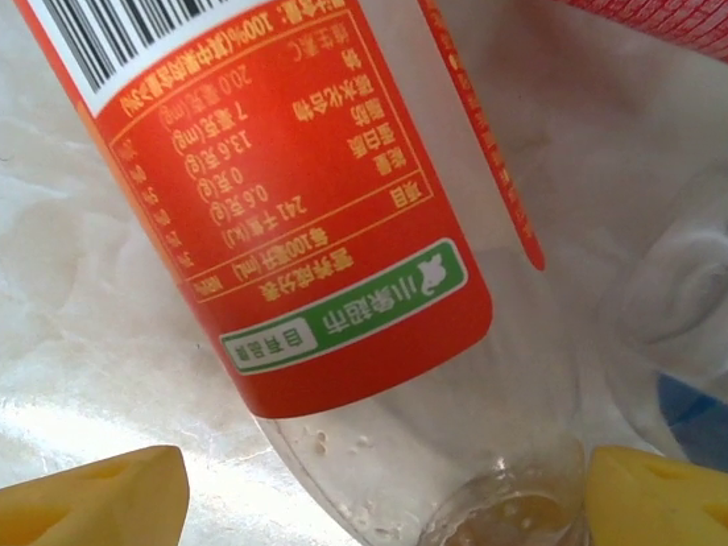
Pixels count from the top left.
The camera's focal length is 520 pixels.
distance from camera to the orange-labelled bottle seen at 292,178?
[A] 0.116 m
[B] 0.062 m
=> B
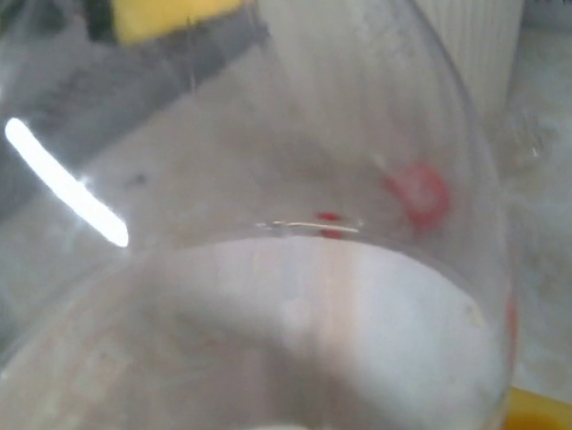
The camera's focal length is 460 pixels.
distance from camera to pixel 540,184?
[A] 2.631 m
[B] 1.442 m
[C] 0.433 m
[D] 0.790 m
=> C
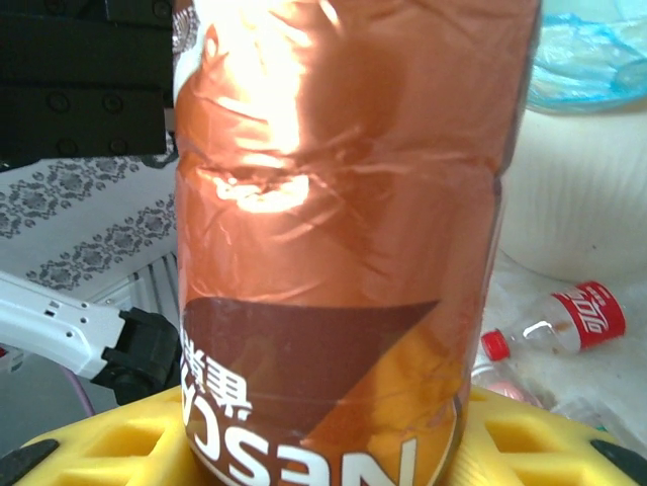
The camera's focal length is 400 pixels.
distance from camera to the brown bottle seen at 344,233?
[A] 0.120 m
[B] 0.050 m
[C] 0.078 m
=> B
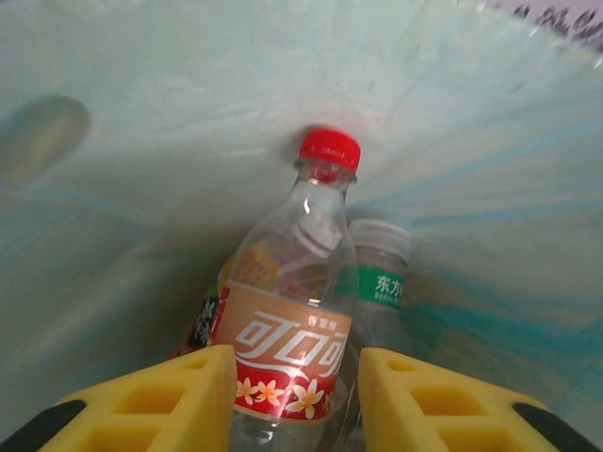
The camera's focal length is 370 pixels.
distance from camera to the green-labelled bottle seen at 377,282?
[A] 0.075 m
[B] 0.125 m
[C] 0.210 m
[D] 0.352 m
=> C
